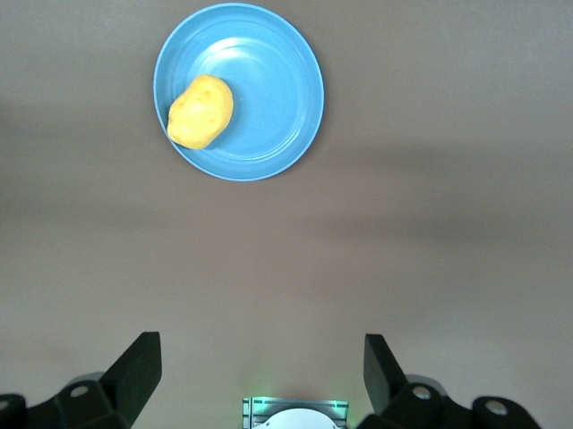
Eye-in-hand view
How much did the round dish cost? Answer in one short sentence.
I can't tell its price from the photo.
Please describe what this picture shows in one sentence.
A lumpy yellow object sits on a round blue plate on a plain greyish-brown surface, with two black gripper fingers at the bottom edge.
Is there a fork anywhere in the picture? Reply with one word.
No
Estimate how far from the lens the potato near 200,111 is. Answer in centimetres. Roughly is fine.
I'd estimate 39 cm.
